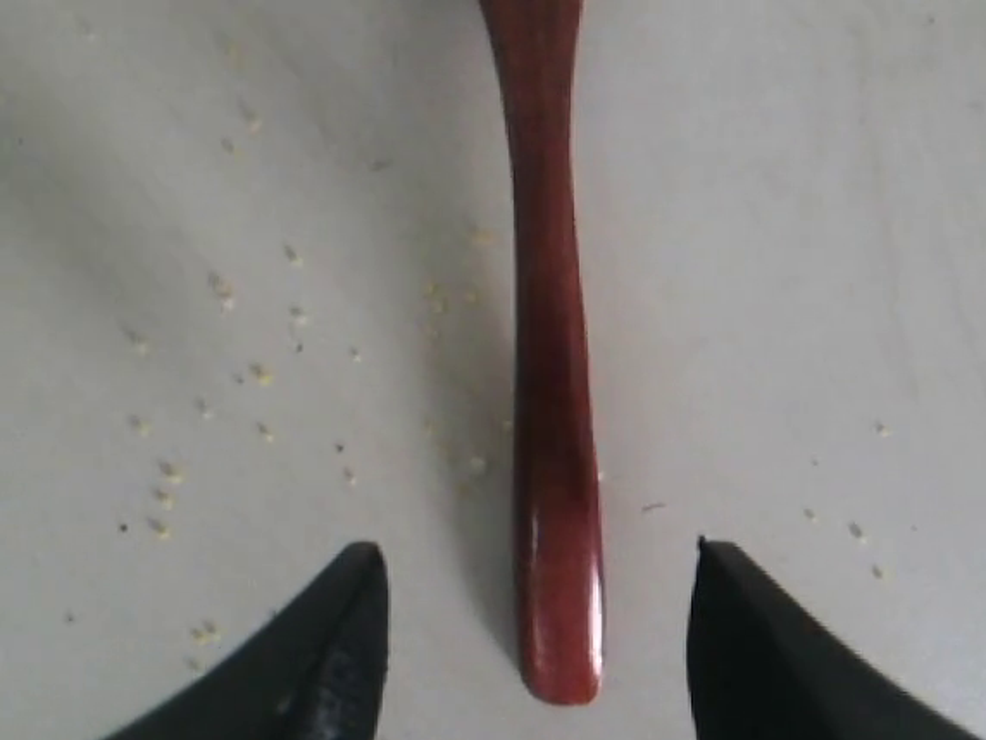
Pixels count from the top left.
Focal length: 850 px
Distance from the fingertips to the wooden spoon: 7.9 centimeters.
